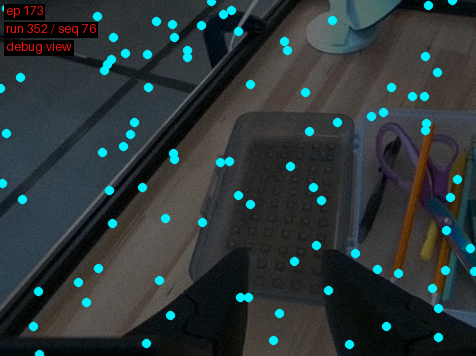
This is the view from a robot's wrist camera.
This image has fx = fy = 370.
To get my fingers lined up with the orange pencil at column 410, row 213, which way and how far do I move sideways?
right by 0.126 metres
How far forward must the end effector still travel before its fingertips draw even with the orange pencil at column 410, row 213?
0.210 metres
